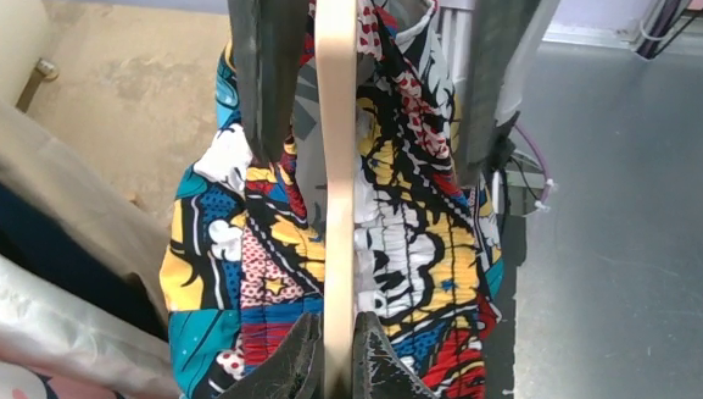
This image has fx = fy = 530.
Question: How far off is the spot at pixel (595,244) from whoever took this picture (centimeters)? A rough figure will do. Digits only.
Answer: 61

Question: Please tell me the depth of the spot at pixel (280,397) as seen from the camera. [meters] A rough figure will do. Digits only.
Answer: 0.08

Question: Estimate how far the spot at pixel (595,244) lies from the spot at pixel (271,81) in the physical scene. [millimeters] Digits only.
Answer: 596

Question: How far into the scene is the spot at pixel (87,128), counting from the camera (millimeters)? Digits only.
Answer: 726

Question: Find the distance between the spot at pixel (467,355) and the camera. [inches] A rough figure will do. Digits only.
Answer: 8

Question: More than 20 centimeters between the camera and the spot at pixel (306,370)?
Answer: No

